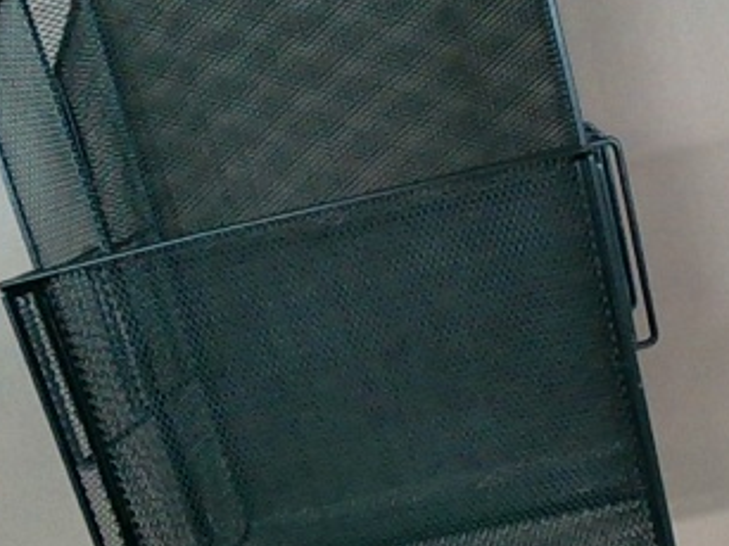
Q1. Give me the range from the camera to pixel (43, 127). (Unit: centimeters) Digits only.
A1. 44.8

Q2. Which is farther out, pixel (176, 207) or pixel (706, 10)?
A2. pixel (176, 207)

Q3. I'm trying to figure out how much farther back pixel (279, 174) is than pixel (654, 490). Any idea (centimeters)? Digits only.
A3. 12.6

